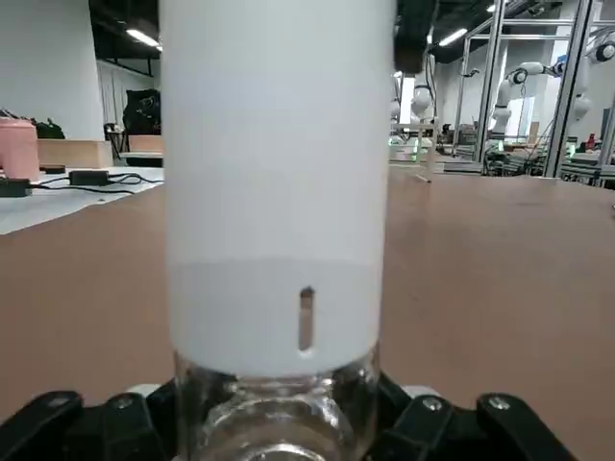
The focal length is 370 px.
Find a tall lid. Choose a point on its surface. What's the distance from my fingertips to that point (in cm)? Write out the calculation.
Where the fingertips would meet: at (289, 356), depth ~ 15.6 cm
Tall lid: at (278, 172), depth ~ 7.8 cm
Ahead = object depth - fingertip depth = 7.8 - 15.6 = -7.8 cm
Right of the fingertips ~ 0.2 cm
Down from the fingertips ~ -6.4 cm
Total distance = sqrt(ahead**2 + right**2 + down**2) = sqrt((-7.8)**2 + 0.2**2 + (-6.4)**2) = 10.1 cm
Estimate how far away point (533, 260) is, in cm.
41.5
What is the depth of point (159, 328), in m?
0.252
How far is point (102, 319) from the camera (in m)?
0.262
